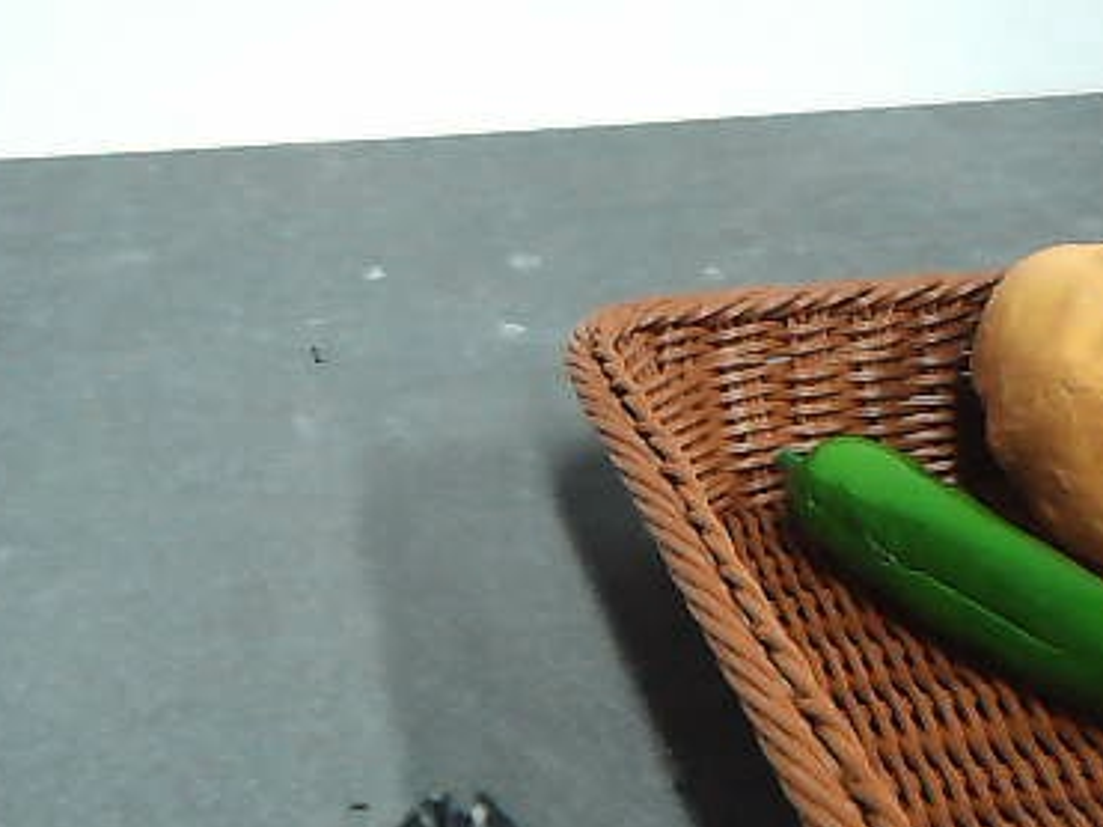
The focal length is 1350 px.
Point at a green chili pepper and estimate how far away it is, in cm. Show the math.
Position in the image: (1059, 611)
Opposite edges: (1041, 691), (1102, 579)
Size in pixels = sqrt((1102 - 1041)^2 + (691 - 579)^2) = 128 px
Actual size ≈ 2.9 cm
Depth = focal length * actual size / size in pixels = 1350 * 2.9 / 128 = 30.6 cm
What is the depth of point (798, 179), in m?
0.669
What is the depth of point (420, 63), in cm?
72.5
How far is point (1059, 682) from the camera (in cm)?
30.3
